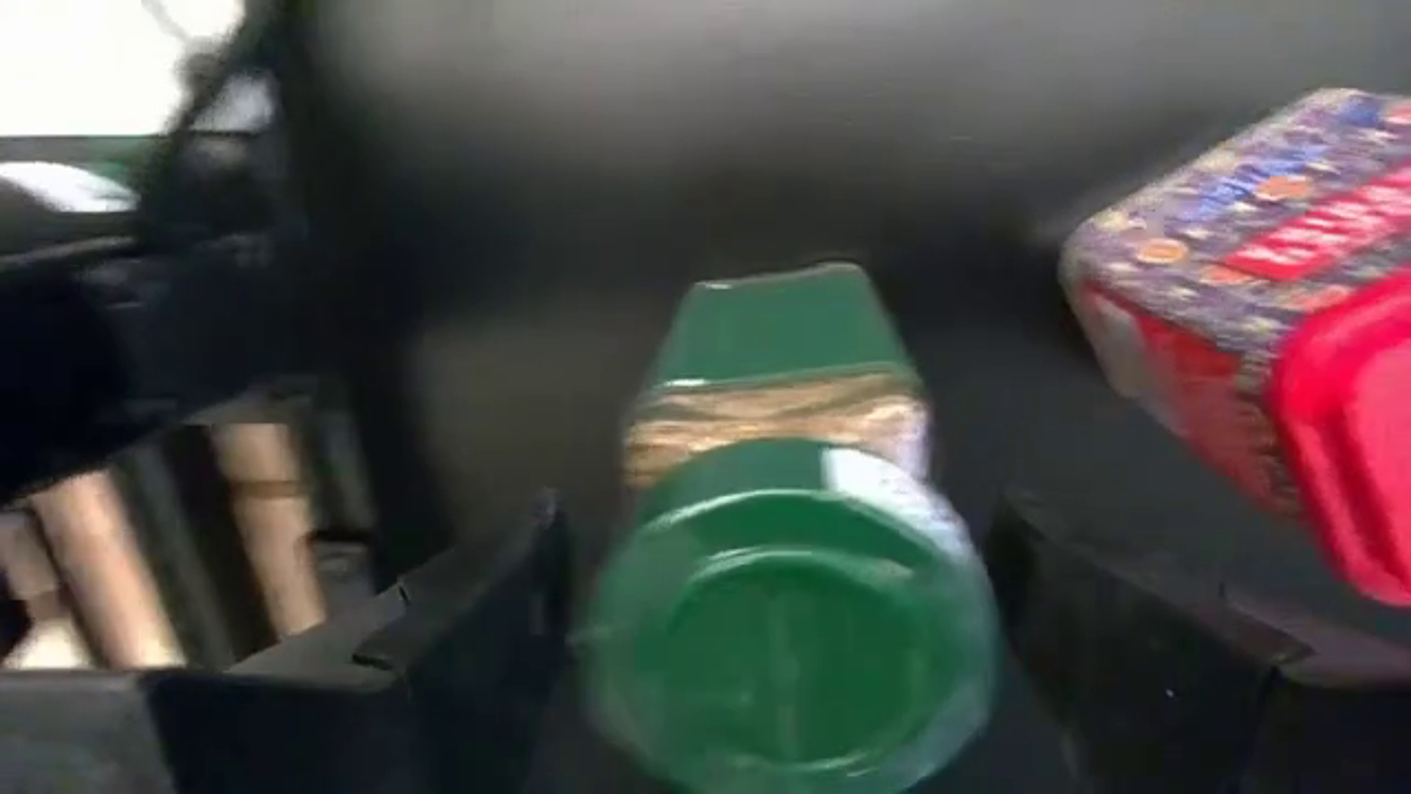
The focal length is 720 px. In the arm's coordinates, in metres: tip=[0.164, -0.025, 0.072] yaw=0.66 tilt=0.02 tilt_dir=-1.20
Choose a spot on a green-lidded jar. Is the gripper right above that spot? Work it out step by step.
Green-lidded jar: pixel (783, 574)
Going straight down, the gripper lands at: (778, 528)
Gap right in the image ≈ -0.002 m
Gap up in the image ≈ 0.013 m (measured parallel to the ground, though from here the point appears below the landing spot)
Image right, in the arm's axes = (cos(yaw), sin(yaw)) = (cos(0.66), sin(0.66)) = (0.790, 0.613)
Image up, in the arm's axes = (-sin(yaw), cos(yaw)) = (-0.613, 0.790)
Move = gap right × image right + gap up × image up = -0.002 × (0.790, 0.613) + 0.013 × (-0.613, 0.790) = (-0.010, 0.009) m
Goal = tip + move = (0.164, -0.025) + (-0.010, 0.009) = (0.154, -0.016) m
Length of the move = √((-0.010)² + 0.009²) = 0.013 m
Lined up (within 0.02 m)? 0.013 < 0.02, so yes
